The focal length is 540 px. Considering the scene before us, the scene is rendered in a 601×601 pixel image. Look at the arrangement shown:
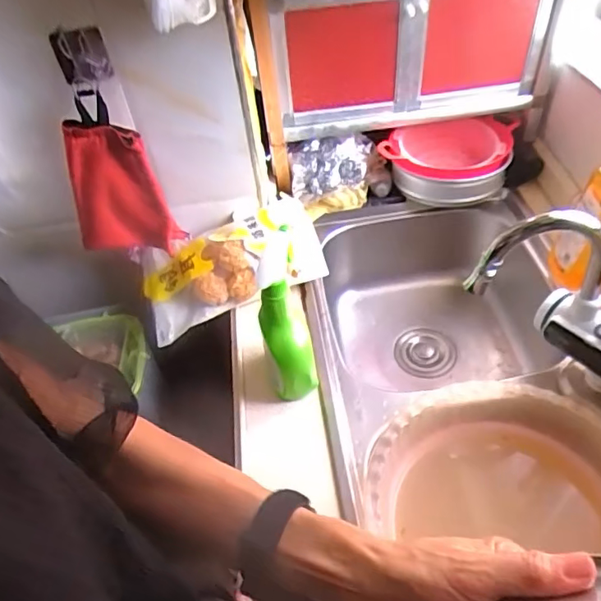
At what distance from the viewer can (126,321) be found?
94.0cm

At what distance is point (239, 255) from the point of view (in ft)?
2.742

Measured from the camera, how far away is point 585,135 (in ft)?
3.395

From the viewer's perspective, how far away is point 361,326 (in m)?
1.064

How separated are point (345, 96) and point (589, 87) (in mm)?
414

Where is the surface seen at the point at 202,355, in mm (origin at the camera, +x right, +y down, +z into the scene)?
(-193, 108, 1057)

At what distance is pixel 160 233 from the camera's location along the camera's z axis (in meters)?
0.863

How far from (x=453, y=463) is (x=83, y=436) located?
833 millimetres

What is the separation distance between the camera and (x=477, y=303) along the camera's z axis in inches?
40.93

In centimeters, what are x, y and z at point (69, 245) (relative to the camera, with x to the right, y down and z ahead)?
(-39.3, -9.4, 91.3)

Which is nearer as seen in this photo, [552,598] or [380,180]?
[552,598]

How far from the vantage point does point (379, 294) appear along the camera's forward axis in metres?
1.098

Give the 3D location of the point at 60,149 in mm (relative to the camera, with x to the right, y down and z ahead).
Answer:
(-366, -231, 817)

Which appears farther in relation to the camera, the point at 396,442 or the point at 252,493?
the point at 396,442

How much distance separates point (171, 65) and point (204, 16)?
96 mm

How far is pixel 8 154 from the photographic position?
2.670ft

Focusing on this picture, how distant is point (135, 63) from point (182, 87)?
6.9cm

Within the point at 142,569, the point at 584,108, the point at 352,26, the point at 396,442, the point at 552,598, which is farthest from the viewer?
the point at 584,108

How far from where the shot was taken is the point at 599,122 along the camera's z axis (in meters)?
0.980

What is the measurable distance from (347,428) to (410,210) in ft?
1.551

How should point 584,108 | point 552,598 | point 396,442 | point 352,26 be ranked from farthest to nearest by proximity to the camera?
1. point 584,108
2. point 352,26
3. point 396,442
4. point 552,598

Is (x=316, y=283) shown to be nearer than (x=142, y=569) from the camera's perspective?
No

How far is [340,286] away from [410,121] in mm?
337
